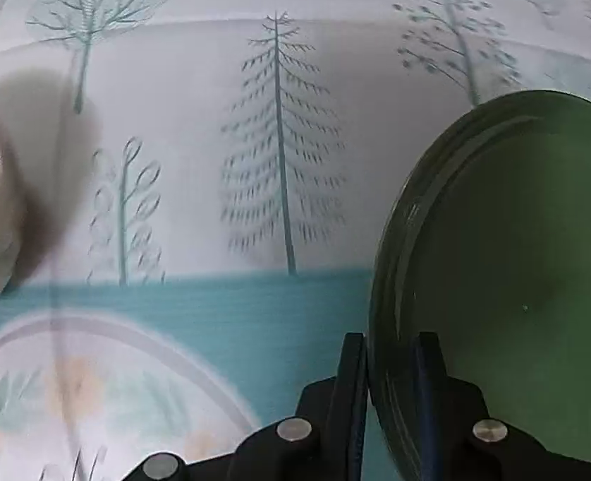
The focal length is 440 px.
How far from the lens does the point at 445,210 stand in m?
0.14

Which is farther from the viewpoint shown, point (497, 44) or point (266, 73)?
point (497, 44)

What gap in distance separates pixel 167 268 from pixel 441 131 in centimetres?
15.6

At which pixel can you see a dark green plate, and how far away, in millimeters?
(541, 282), 139 millimeters

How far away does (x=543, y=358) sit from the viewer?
134 mm

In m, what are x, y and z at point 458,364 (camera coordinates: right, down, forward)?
(0.052, 0.041, 0.130)

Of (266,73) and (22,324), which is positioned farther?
(266,73)

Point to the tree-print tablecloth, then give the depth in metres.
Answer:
(273, 41), 0.218 metres

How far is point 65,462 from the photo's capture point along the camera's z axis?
169mm

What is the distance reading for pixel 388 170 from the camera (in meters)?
0.21

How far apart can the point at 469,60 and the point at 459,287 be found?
16.5 cm

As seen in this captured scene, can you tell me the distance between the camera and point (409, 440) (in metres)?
0.11

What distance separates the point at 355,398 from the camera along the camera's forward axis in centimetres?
9.3

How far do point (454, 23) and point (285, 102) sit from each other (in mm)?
124

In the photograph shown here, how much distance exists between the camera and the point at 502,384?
0.13 metres

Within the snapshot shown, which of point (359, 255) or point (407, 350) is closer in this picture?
point (407, 350)

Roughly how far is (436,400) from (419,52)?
0.674 feet

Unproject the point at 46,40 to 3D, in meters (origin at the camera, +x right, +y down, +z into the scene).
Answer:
(-0.152, -0.112, 0.204)

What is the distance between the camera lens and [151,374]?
7.17 inches

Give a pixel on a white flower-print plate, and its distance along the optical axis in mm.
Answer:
(90, 424), 174 mm
